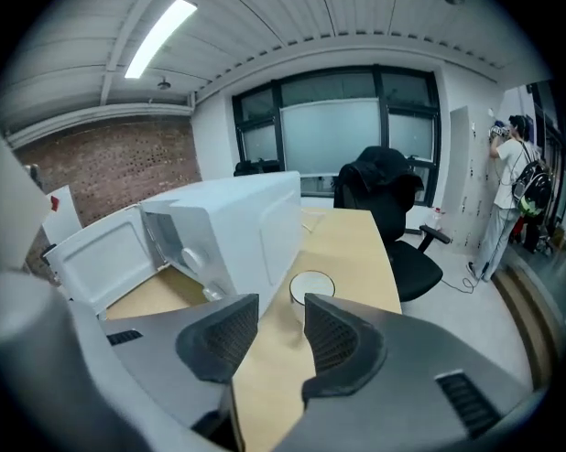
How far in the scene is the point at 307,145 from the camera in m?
2.213

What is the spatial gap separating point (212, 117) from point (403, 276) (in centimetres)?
368.9

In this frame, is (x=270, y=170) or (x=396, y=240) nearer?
(x=396, y=240)

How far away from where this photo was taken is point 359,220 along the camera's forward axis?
622 mm

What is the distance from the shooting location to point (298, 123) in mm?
2089

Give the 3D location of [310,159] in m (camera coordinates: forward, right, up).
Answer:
(2.296, 0.491, 1.171)

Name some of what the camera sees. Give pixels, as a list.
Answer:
- cup [312,287]
- microwave [236,233]

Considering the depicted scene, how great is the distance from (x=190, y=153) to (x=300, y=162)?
255.5cm

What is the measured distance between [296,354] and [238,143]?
324.2 cm

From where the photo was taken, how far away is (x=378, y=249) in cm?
41.6

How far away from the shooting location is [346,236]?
0.514 m

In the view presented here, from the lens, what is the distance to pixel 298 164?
2.418 m

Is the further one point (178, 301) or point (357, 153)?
point (357, 153)

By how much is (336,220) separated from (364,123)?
212.0 cm

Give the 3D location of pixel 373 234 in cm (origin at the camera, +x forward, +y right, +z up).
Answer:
(49.9, 36.0, -3.3)

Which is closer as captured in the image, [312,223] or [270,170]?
[312,223]

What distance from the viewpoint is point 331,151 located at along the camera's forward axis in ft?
6.905

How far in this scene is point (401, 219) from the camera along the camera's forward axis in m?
0.824
